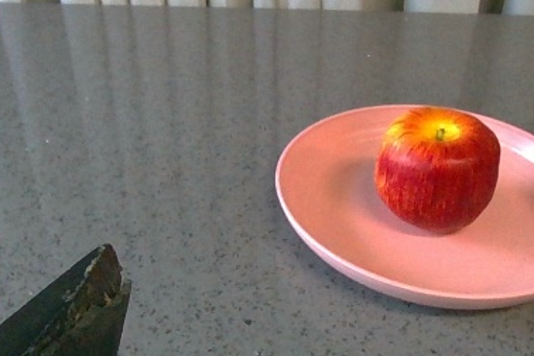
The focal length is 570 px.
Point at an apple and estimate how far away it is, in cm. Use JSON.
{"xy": [438, 170], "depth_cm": 30.0}
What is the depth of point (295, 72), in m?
0.555
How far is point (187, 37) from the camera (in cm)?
63.7
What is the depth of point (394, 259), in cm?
31.4
